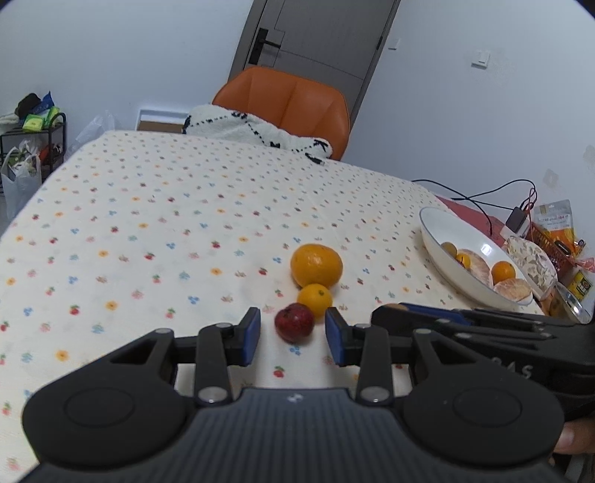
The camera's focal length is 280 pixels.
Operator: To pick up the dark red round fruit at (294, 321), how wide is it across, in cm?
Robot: 2.5 centimetres.
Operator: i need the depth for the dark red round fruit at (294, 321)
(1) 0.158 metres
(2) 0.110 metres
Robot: 1
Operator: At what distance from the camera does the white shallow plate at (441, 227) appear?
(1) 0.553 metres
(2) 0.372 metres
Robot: 2
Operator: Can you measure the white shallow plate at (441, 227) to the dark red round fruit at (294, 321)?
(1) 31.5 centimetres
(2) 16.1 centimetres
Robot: 1
